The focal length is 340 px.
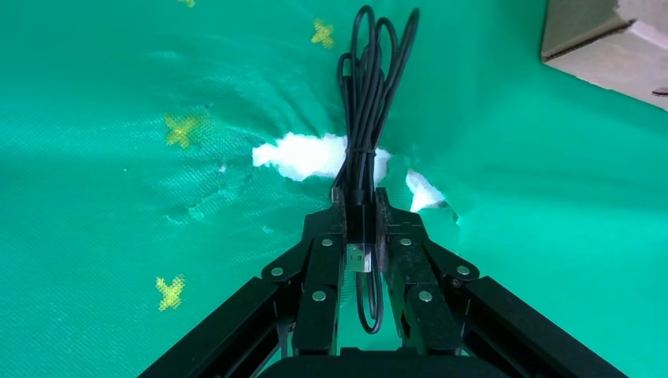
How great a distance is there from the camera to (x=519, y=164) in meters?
0.137

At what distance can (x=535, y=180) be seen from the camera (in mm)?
139

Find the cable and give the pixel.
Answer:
[369,87]

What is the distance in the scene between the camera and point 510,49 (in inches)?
5.32

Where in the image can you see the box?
(606,39)

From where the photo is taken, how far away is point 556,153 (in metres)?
0.142

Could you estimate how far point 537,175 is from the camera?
14.0cm
